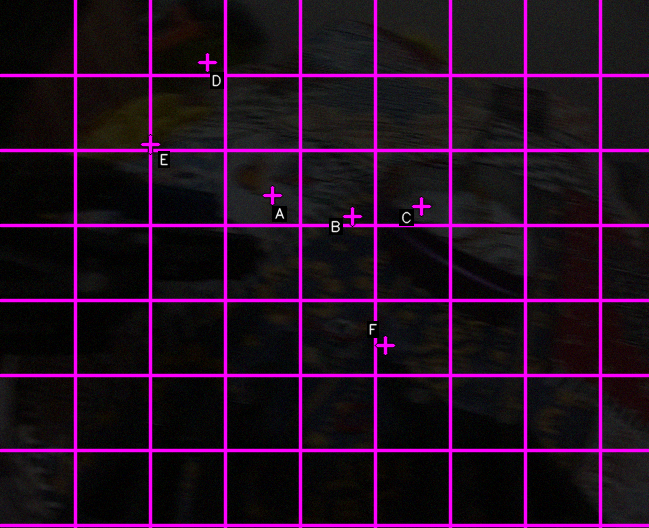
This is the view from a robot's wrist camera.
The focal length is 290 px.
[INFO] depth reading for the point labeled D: 117.2 cm
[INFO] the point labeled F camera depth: 12.0 cm
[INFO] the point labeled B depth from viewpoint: 17.8 cm
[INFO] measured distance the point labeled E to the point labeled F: 55.6 cm
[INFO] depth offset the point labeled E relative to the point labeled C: 29.4 cm
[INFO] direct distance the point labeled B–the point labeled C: 4.5 cm
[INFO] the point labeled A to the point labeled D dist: 155.9 cm
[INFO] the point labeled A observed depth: 17.8 cm
